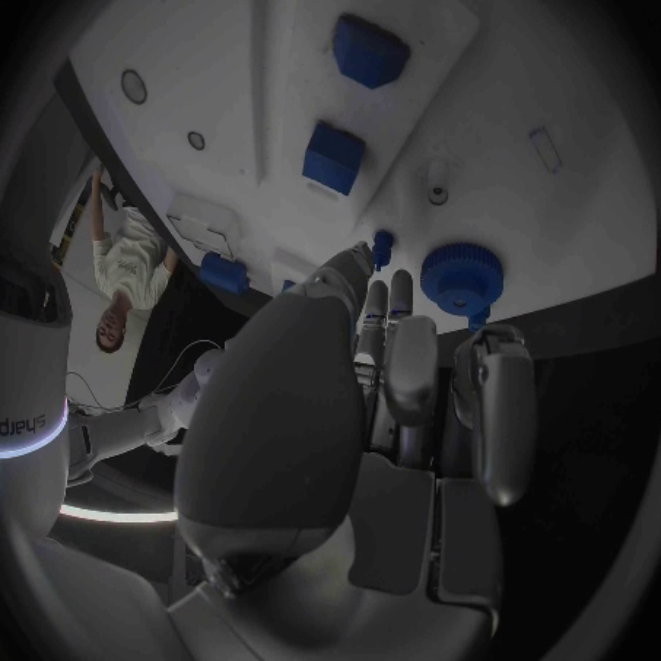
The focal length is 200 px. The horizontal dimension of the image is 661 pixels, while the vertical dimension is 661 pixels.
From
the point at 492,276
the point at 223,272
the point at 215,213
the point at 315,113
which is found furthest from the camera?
the point at 223,272

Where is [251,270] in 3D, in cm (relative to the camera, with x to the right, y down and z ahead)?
(-10.4, -6.3, 24.5)

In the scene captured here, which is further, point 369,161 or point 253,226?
point 253,226

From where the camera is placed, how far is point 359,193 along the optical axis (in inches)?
3.70

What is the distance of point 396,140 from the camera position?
0.064 meters

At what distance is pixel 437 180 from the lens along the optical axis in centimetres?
7.0

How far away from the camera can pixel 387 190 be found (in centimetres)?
9.5

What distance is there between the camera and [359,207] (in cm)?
10.3

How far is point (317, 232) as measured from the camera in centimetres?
13.9

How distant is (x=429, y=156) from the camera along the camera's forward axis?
70 mm

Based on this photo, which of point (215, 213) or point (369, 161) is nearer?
point (369, 161)

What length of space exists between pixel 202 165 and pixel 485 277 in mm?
192

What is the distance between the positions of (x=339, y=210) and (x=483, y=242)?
0.294 ft

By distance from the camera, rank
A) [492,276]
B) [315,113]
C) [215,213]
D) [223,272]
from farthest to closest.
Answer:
[223,272] > [215,213] > [492,276] > [315,113]

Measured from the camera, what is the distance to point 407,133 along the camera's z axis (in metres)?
0.059

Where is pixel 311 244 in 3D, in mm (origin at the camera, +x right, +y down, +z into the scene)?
(-16, -57, 157)

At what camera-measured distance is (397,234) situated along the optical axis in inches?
4.72

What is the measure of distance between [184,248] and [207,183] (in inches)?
7.50

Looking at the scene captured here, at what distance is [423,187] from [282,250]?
5.20 inches

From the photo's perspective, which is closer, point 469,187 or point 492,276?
point 469,187

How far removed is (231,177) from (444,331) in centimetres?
24.4

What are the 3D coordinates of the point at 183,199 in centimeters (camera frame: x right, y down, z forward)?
(-13.0, -9.4, 13.2)
